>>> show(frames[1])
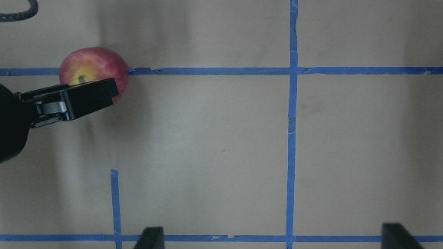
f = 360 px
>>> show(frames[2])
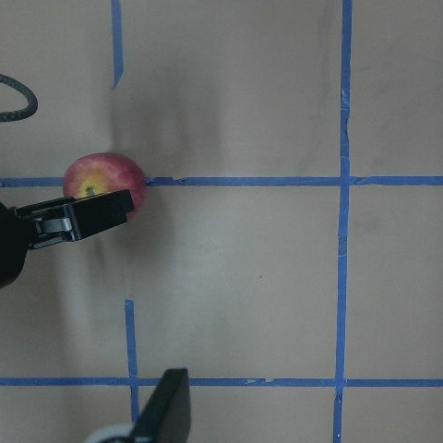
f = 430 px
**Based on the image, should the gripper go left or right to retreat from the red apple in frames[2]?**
Right.

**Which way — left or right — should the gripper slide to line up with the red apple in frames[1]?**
Left.

